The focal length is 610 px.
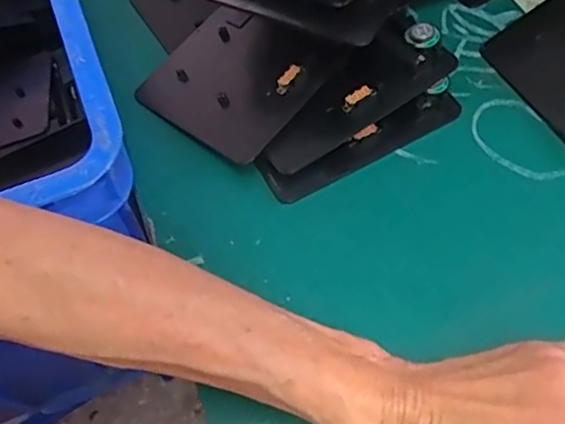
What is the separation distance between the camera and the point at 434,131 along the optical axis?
0.384 metres

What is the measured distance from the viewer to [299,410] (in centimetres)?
26.4

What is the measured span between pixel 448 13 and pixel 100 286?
1.047ft

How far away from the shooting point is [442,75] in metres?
0.375

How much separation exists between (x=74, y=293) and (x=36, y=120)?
1.184ft

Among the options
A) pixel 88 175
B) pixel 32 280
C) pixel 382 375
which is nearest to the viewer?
pixel 32 280

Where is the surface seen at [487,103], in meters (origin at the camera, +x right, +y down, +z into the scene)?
(0.132, -0.070, 0.393)

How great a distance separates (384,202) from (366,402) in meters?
0.136

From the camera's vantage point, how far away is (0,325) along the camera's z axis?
24.4 cm

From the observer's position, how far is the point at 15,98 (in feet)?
1.927

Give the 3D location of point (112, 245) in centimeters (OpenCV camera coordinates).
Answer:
(-7.4, 1.4, 26.6)

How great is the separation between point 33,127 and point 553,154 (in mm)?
431

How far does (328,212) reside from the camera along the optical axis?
0.365 metres

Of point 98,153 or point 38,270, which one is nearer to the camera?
point 38,270

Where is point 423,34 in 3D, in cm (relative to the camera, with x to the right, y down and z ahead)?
(8.6, -10.9, 36.8)

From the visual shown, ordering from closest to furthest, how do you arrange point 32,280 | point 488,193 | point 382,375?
point 32,280 → point 382,375 → point 488,193

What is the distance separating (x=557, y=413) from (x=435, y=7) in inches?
11.64

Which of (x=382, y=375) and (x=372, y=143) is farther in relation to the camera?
(x=372, y=143)

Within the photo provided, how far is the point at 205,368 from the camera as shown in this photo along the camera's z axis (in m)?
0.260

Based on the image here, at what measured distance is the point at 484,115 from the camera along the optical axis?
0.390 meters

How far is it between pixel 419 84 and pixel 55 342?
25.2 centimetres

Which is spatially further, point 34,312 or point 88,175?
point 88,175

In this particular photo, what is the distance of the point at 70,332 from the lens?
0.248 m
